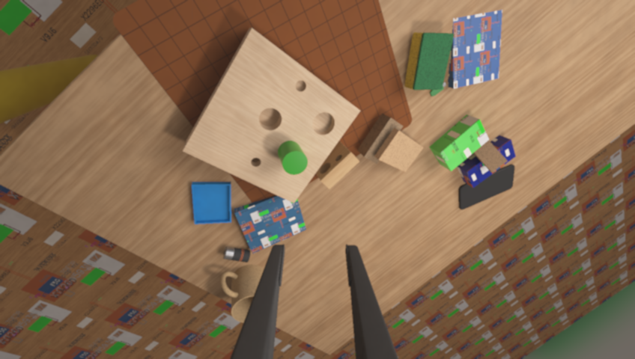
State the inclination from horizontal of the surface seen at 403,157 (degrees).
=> 22 degrees
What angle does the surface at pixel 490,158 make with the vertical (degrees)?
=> 48 degrees
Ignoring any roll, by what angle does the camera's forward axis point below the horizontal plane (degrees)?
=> 58 degrees
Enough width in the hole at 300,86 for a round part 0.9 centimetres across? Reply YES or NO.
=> YES
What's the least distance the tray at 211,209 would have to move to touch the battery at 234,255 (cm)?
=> 6.0 centimetres
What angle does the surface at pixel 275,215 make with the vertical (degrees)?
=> 82 degrees
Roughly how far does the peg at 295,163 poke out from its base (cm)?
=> 4.8 centimetres
